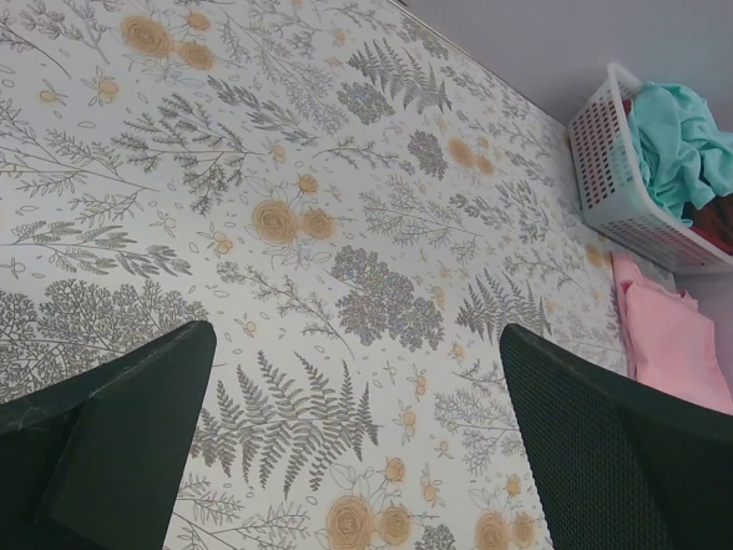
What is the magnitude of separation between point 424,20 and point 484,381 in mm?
504

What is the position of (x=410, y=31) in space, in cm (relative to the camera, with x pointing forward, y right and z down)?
(62.2, 5.7, -31.0)

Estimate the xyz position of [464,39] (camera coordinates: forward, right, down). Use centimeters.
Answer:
(70.5, 14.1, -34.0)

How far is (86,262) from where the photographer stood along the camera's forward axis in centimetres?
30.5

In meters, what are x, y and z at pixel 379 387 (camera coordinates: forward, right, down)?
(0.404, 0.011, 0.093)

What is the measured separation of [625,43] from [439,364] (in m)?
0.565

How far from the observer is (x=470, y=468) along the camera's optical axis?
43.1 centimetres

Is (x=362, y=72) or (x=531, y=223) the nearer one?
(x=362, y=72)

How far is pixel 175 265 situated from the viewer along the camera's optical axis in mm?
338

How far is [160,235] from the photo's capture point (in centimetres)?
34.0

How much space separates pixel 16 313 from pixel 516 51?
0.705 m

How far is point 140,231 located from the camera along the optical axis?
0.332m

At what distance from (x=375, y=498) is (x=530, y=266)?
0.348 m

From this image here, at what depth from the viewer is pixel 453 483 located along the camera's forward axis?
0.414 m

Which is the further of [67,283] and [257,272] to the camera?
[257,272]

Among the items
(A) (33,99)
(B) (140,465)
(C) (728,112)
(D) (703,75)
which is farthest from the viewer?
(C) (728,112)

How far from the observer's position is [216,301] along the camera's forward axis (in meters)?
0.347

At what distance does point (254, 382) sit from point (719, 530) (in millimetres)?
311

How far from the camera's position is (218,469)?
30.9 cm

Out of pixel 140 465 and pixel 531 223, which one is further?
pixel 531 223

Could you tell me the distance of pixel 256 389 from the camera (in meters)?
0.342

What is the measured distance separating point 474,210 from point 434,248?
0.097 metres

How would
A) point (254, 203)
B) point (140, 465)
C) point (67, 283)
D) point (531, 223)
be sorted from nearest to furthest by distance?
point (140, 465), point (67, 283), point (254, 203), point (531, 223)
